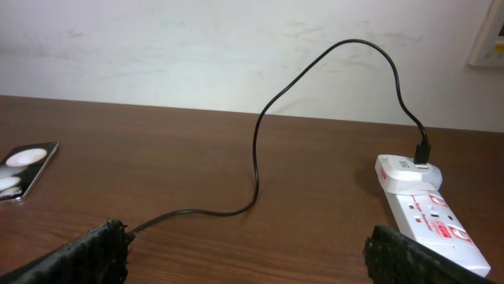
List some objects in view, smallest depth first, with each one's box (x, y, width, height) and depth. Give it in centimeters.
white power strip: [376, 155, 115, 122], 29.9 cm
smartphone: [0, 142, 59, 61], 41.2 cm

